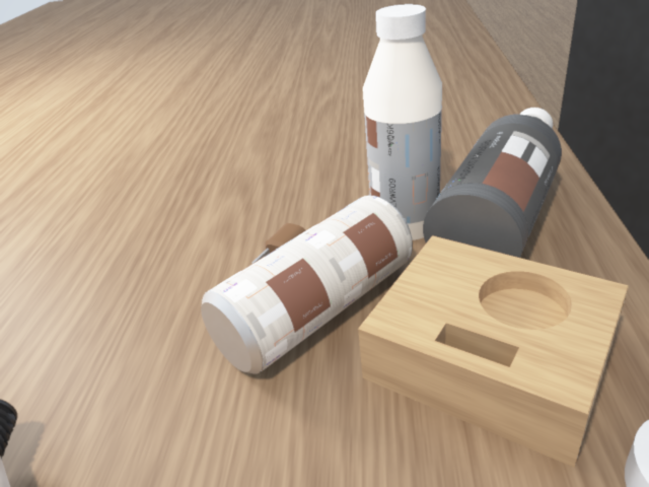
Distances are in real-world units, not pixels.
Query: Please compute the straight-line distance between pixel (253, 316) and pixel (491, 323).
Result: 5 in
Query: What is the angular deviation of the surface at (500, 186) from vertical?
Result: 69 degrees
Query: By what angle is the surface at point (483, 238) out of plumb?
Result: 0 degrees
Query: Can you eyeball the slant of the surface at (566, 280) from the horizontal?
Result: 0 degrees
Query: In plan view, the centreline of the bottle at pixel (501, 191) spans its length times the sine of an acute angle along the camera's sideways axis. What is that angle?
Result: 33 degrees
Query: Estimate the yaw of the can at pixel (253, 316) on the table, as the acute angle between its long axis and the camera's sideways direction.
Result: 44 degrees
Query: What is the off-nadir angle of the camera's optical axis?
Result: 55 degrees
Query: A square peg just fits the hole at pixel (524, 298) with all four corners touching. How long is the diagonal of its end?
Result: 2 in
